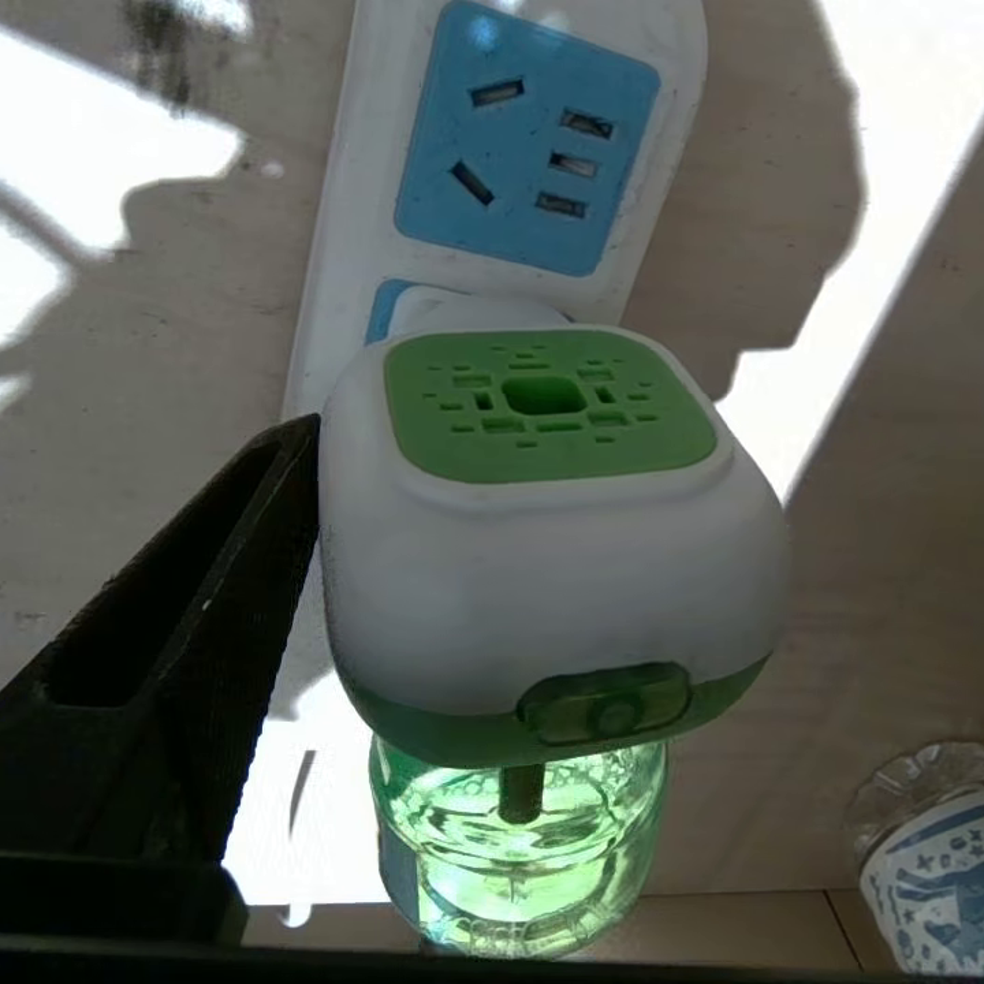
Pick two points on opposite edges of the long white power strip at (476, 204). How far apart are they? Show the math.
True size ≈ 5.9 cm
Opposite edges: (326, 177), (650, 237)
Size in pixels = √((650 - 326)² + (237 - 177)²) = 330 px
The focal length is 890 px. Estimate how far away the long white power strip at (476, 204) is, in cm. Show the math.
Distance = focal length × true size / size in pixels = 890 × 5.9 / 330 = 15.9 cm
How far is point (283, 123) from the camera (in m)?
0.151
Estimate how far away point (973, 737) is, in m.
0.322
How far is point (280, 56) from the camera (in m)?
0.146
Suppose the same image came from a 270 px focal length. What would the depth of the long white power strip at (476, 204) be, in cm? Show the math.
Distance = focal length × true size / size in pixels = 270 × 5.9 / 330 = 4.8 cm
